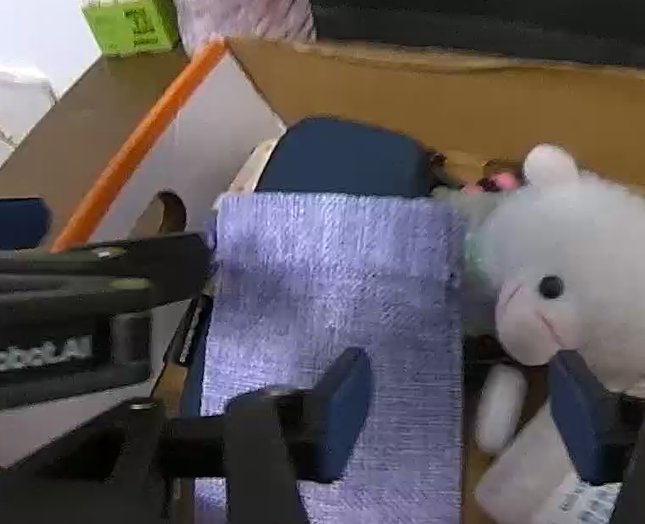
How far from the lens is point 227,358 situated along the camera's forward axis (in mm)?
223

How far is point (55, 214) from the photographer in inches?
14.48

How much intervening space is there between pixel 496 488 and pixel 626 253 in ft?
0.26

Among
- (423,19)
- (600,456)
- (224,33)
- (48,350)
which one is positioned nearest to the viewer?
(600,456)

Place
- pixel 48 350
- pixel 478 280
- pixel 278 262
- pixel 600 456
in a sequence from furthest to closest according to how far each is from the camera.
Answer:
pixel 278 262
pixel 478 280
pixel 48 350
pixel 600 456

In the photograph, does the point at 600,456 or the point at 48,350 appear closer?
the point at 600,456

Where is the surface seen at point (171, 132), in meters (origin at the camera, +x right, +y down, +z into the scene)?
(-0.071, -0.057, 0.279)

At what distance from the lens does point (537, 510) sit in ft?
0.54

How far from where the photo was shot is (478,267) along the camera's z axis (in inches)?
7.70

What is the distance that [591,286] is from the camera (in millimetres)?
165

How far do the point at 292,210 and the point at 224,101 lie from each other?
0.370 feet

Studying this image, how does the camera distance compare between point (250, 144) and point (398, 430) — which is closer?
point (398, 430)

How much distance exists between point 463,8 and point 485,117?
5.6cm

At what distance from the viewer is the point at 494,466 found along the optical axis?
0.586 feet

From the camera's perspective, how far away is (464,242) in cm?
20.6

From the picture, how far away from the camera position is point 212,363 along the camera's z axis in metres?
0.23

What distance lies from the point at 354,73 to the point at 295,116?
0.05 m

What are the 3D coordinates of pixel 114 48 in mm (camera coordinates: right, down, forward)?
(-170, -161, 456)

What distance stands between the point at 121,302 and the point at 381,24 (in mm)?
231

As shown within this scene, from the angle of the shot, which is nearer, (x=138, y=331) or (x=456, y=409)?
(x=138, y=331)

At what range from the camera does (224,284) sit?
0.23 metres

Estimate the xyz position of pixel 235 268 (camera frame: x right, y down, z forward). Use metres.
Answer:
(-0.031, 0.002, 0.224)

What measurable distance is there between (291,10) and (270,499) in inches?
13.69
